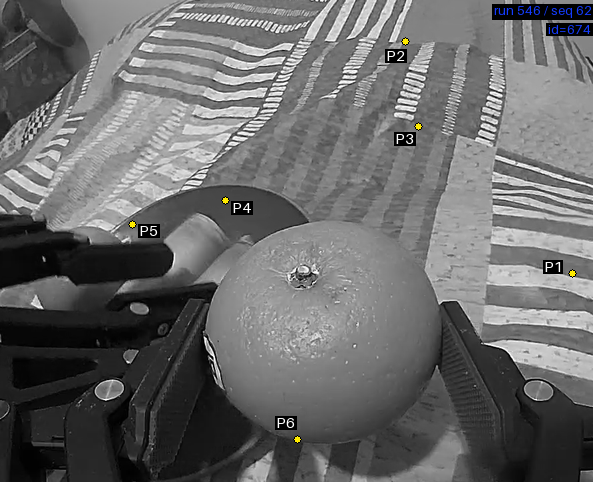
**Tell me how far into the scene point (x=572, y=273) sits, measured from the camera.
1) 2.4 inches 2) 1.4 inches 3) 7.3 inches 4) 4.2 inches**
3) 7.3 inches

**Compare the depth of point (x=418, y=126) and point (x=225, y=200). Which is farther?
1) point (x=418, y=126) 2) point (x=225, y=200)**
1) point (x=418, y=126)

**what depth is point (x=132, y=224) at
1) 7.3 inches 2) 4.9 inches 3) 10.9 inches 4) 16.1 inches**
3) 10.9 inches

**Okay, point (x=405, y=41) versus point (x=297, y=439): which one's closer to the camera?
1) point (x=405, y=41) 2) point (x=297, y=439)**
2) point (x=297, y=439)

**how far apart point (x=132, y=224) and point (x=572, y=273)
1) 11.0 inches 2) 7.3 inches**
1) 11.0 inches

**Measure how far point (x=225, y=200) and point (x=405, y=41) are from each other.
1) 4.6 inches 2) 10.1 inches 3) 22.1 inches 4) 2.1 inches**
2) 10.1 inches

